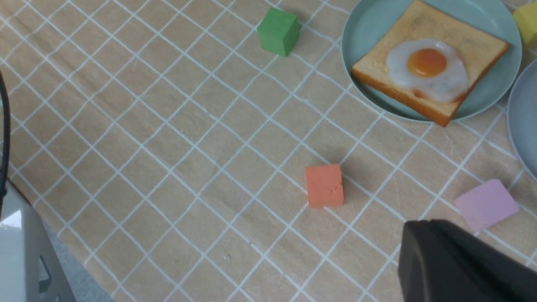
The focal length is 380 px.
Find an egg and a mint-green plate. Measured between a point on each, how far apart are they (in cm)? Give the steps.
Egg: at (424, 62), depth ≈ 39.8 cm
Mint-green plate: at (375, 14), depth ≈ 45.7 cm
Offset in the image plane ≈ 8.1 cm
Depth offset = 45.7 − 39.8 = 5.9 cm
Straight-line distance = √(offset in the image plane² + depth offset²) = √(8.1² + 5.9²) = 10.0 cm
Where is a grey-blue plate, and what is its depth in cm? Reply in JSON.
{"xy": [522, 97], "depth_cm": 39.9}
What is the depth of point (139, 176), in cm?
43.6
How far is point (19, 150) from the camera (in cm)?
46.6
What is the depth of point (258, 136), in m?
0.43
